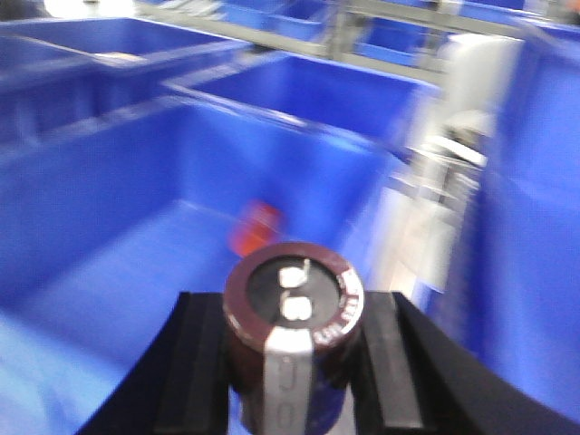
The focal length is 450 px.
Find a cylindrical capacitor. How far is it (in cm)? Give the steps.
Pixel: (294, 294)
Opposite edges: (228, 338), (356, 338)
Size in pixels = 356 - 228 = 128 px
True size ≈ 2.5 cm
Depth = focal length × true size / size in pixels = 450 × 2.5 / 128 = 8.8 cm
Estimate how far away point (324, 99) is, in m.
0.972
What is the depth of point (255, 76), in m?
0.876
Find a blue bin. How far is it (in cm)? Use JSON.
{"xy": [303, 91], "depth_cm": 97.2}
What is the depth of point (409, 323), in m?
0.093
